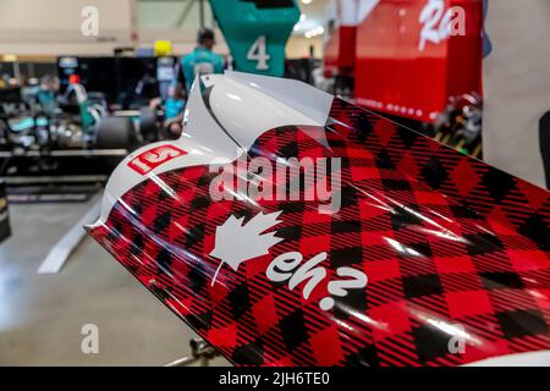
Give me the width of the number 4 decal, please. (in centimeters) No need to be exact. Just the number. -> 11
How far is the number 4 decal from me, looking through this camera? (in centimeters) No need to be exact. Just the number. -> 427
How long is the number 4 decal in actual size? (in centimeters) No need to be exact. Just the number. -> 19
